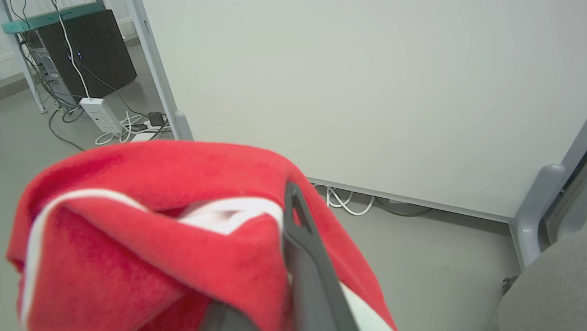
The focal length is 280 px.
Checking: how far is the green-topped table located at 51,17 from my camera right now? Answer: 1.40m
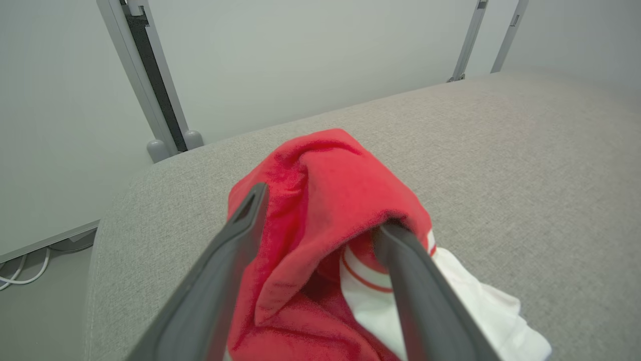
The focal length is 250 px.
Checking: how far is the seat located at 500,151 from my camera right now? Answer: 0.30m
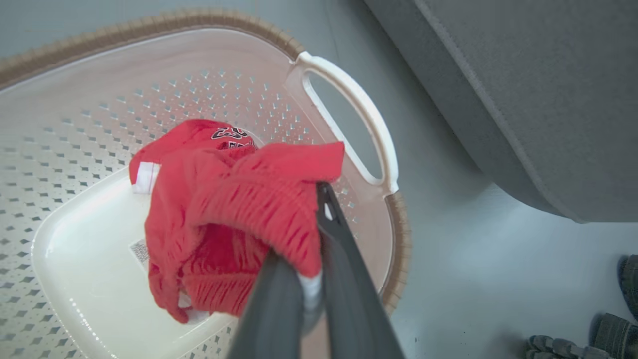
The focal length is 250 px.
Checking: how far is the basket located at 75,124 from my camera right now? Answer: 0.17m
